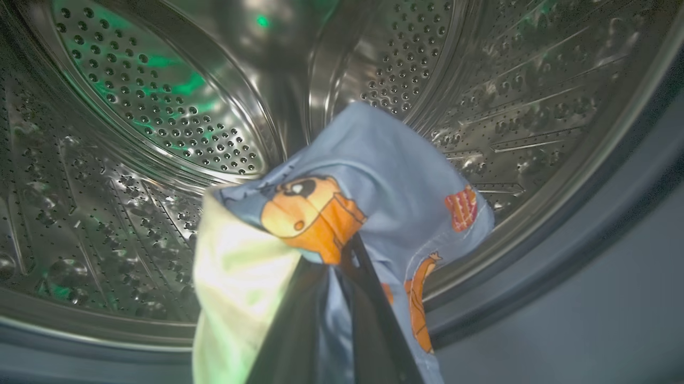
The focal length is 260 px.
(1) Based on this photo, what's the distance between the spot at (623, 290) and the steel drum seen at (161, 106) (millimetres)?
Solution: approximately 443 millimetres
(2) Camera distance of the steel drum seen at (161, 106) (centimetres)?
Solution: approximately 32.7 centimetres
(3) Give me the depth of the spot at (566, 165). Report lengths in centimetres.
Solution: approximately 13.5 centimetres
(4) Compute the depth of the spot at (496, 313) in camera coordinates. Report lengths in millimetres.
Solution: approximately 134 millimetres
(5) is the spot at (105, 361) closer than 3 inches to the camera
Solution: no
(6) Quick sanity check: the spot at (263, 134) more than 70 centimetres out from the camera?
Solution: no
